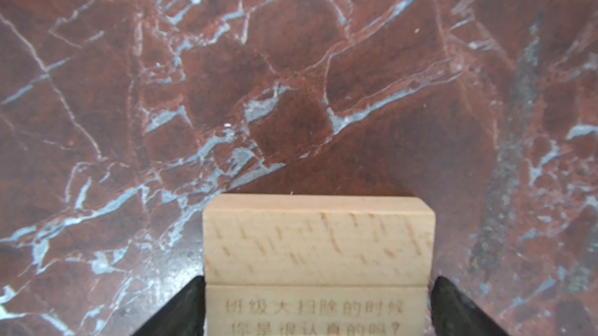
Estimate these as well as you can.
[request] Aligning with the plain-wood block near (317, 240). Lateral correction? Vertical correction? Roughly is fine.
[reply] Right: 0 inches / up: 1 inch.
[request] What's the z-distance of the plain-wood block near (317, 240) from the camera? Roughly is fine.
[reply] About 3 inches.
